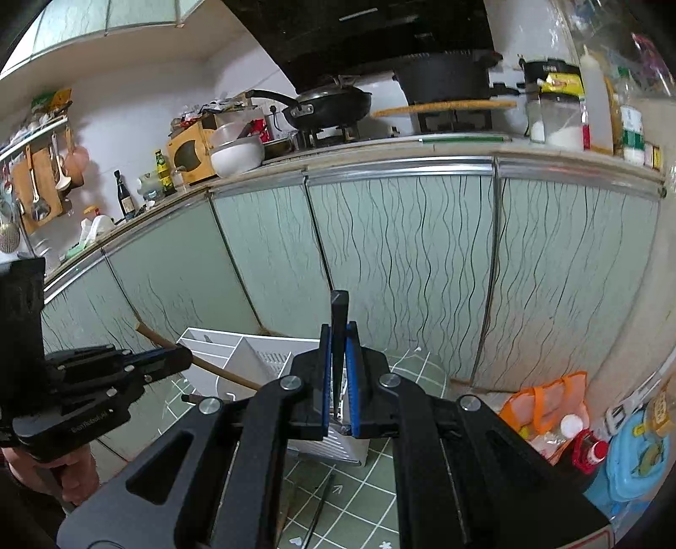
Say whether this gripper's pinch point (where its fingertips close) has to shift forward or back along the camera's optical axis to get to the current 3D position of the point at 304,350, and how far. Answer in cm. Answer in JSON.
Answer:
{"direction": "forward", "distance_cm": 17.3}

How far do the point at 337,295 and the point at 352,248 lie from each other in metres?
0.654

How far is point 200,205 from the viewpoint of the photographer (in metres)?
0.943

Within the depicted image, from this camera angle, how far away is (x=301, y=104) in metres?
0.772

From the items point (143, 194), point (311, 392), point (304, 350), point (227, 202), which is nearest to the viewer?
point (311, 392)

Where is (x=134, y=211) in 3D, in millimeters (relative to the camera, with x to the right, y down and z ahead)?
(-1138, -336, 1117)

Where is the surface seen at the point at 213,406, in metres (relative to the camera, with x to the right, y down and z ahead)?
(-0.037, 0.042, 0.065)

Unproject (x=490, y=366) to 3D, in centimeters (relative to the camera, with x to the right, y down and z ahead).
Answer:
(51.0, 31.7, 70.0)

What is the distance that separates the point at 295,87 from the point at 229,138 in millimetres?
561

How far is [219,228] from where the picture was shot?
1.048m

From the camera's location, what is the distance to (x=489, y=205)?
1.614ft

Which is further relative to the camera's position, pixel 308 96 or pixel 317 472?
pixel 308 96

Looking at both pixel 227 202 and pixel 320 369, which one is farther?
pixel 227 202

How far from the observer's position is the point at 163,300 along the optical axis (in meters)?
0.840

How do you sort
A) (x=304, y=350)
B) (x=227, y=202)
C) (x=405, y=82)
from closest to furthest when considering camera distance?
1. (x=304, y=350)
2. (x=405, y=82)
3. (x=227, y=202)

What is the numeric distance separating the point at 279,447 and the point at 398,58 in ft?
4.177

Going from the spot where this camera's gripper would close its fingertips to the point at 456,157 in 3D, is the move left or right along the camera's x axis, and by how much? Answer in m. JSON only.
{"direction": "right", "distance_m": 0.262}

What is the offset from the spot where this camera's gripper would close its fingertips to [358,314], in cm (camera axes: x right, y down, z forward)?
(7.8, 11.5, 75.9)

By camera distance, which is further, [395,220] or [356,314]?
[356,314]

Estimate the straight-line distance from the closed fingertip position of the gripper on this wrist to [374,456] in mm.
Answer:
329

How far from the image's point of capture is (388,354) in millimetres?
524

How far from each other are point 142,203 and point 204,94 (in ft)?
2.951

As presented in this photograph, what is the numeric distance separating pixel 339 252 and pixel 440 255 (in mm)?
303

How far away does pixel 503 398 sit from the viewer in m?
0.720

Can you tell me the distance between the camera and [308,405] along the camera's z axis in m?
0.073

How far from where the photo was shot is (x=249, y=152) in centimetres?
82.1

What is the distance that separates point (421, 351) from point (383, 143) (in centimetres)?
53.5
